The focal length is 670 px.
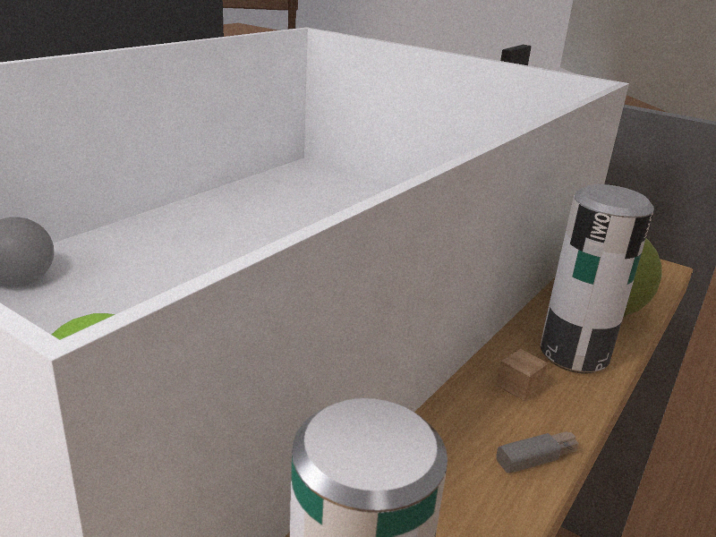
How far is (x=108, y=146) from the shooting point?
2.120ft

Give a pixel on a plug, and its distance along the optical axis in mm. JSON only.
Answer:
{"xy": [535, 451], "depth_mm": 404}

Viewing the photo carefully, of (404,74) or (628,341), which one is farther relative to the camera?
(404,74)

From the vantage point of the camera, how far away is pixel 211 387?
26.1 cm

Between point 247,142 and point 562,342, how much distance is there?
469mm

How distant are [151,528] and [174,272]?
1.180 feet

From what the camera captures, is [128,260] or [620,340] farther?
[128,260]

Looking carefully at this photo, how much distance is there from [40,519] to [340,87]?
668mm

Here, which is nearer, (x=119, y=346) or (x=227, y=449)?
(x=119, y=346)

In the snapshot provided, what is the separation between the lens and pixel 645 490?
4.100 ft

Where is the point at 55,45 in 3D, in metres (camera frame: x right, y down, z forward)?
(-0.338, -0.249, 0.742)

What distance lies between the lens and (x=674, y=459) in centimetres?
132.9

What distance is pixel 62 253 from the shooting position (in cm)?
61.2

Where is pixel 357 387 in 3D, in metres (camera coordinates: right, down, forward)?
(0.000, 0.065, 0.366)

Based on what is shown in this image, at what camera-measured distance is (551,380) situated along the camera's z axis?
0.490 m

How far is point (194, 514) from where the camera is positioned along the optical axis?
0.913 feet

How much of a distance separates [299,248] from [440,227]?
133 millimetres

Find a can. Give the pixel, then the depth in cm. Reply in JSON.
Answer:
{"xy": [594, 276], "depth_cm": 46.0}

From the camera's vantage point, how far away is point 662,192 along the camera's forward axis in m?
0.870
